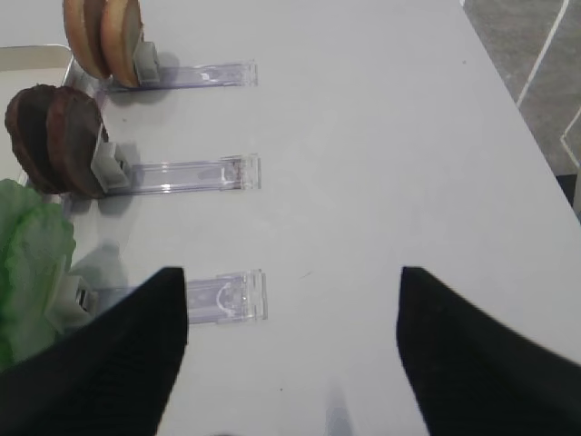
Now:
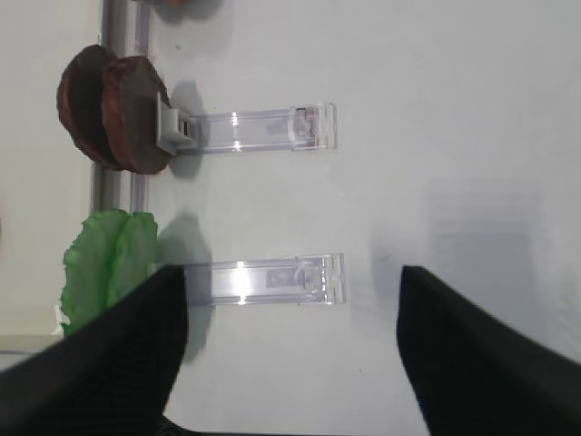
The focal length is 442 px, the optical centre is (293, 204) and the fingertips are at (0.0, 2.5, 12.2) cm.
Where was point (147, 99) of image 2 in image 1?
[89, 132]
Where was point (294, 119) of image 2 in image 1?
[223, 167]
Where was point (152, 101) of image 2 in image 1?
[93, 136]
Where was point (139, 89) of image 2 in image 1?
[83, 119]
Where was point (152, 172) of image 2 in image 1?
[84, 191]
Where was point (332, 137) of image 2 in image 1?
[256, 180]
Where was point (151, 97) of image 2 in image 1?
[93, 132]
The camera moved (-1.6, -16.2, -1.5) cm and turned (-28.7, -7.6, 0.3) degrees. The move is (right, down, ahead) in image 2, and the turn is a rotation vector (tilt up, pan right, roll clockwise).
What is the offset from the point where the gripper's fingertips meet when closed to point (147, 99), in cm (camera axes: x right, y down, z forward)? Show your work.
In image 1: (89, 132)
Lens distortion: small
Without the rotation = (89, 132) rotated by (28.7, 7.6, -0.3) degrees = (117, -126)
Shift in y = -126 - 99 = -225 px
Pixels from centre = -126 - 204 = -330 px
Depth = (focal length * move down - pixels from centre * move ahead) / shift = (442 * (-16.2) - (-330) * (-1.5)) / (-225) = (-7160.4 - 495) / (-225) = -7655.4 / (-225) = 34.0 cm
Right of the camera: about -11.1 cm
Down from the camera: about -8.0 cm
From the fingertips = (right, down, depth) - fingertips = (-11.1, -8.0, 34.0) - (0.0, 2.5, 12.2) = (-11.1, -10.5, 21.8) cm
Between the fingers? no
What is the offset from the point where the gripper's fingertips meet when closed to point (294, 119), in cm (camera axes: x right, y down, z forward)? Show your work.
In image 1: (223, 167)
Lens distortion: small
Without the rotation = (223, 167) rotated by (28.7, 7.6, -0.3) degrees = (275, -86)
Shift in y = -86 - 119 = -205 px
Pixels from centre = -86 - 204 = -290 px
Depth = (focal length * move down - pixels from centre * move ahead) / shift = (442 * (-16.2) - (-290) * (-1.5)) / (-205) = (-7160.4 - 435) / (-205) = -7595.4 / (-205) = 37.1 cm
Right of the camera = (x - centre x) * depth / focal length = (294 - 293) * 37.1 / 442 = 0.1 cm
Down from the camera = (y - centre y) * depth / focal length = (119 - 204) * 37.1 / 442 = -7.1 cm
From the fingertips = (right, down, depth) - fingertips = (0.1, -7.1, 37.1) - (0.0, 2.5, 12.2) = (0.1, -9.6, 24.9) cm
Between the fingers? no
